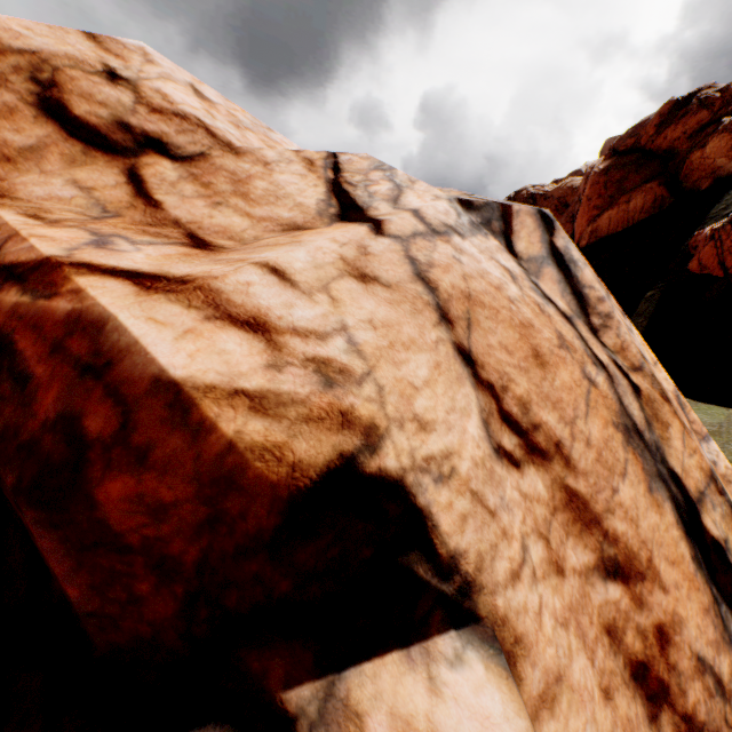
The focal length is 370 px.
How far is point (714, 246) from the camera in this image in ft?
56.4

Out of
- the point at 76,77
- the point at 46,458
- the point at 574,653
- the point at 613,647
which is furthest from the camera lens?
the point at 76,77

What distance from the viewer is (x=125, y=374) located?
1988mm

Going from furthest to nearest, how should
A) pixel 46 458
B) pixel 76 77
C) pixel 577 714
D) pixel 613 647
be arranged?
1. pixel 76 77
2. pixel 613 647
3. pixel 577 714
4. pixel 46 458

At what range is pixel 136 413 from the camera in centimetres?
194

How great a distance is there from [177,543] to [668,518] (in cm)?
560

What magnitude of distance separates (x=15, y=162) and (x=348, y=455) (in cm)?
398

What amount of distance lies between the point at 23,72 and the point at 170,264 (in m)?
2.79

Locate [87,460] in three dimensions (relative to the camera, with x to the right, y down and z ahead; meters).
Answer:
(-1.45, 0.49, 1.90)

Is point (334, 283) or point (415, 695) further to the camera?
point (334, 283)

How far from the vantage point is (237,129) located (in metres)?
4.90

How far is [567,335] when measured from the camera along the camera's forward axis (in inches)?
193

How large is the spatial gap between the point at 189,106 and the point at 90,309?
363cm

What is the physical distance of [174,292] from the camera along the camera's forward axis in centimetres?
230

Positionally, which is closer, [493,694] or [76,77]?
[493,694]

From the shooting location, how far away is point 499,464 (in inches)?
125

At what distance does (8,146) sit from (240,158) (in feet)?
6.83

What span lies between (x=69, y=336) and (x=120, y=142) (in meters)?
2.82

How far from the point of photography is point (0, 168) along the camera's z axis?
3205mm

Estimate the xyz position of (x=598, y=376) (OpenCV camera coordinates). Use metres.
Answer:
(3.08, 0.14, 4.84)

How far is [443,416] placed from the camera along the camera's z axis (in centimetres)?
290

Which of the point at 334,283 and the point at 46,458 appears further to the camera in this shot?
the point at 334,283

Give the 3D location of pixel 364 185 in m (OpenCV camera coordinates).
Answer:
(-0.02, -2.45, 4.98)
